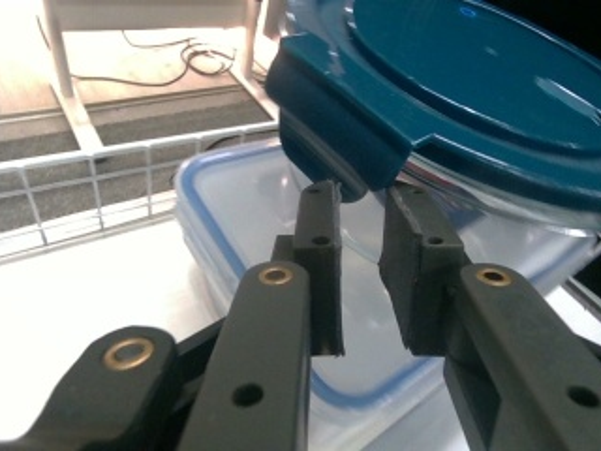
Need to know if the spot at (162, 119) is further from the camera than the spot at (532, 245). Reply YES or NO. YES
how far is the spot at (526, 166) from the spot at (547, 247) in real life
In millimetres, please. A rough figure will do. ~109 mm
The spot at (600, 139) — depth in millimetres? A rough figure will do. ~136 mm
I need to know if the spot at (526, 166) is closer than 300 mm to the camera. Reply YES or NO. YES
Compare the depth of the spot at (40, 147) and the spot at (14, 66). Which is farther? The spot at (14, 66)
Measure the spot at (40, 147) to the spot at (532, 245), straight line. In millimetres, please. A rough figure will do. ~1624 mm
